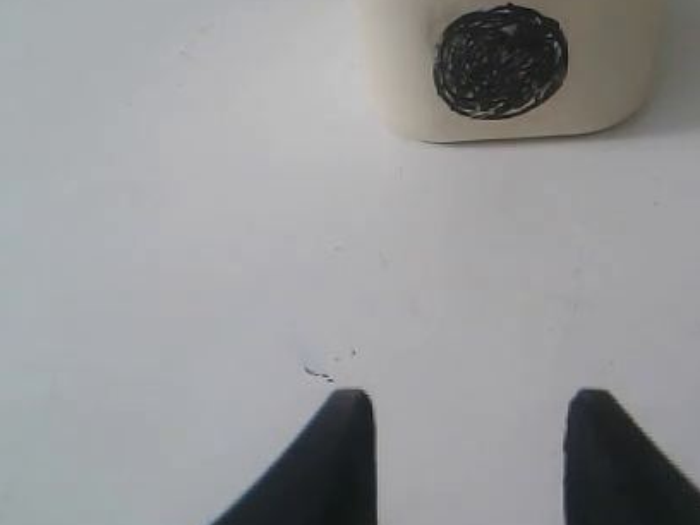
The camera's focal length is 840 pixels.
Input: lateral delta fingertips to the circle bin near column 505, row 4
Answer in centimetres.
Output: Right: 2 cm.
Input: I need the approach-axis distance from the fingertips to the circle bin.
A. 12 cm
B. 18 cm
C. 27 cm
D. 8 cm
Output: C
